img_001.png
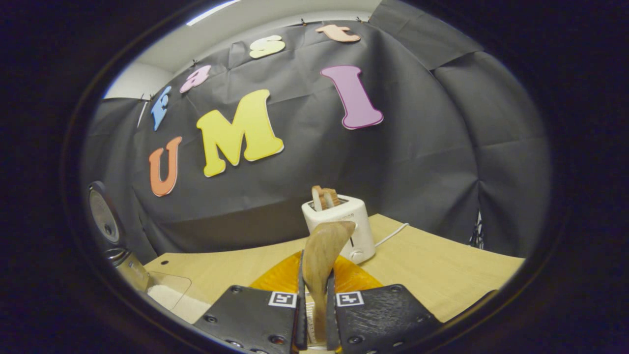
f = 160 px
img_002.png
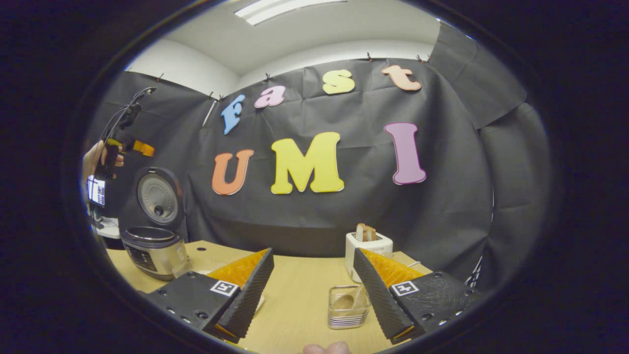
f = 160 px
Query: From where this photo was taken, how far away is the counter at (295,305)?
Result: around 32.8 cm
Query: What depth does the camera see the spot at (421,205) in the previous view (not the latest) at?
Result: around 54.8 cm
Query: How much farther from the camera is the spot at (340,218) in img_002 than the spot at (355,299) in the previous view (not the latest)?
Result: 63.5 cm
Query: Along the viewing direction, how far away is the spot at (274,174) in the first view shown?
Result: around 55.6 cm
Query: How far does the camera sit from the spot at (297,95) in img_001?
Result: around 51.1 cm
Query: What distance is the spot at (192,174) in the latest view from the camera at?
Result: around 105.2 cm
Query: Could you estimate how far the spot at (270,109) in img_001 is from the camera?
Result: around 52.6 cm
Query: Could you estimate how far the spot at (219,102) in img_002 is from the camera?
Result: around 115.9 cm
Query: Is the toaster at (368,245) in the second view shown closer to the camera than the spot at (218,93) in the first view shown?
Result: yep
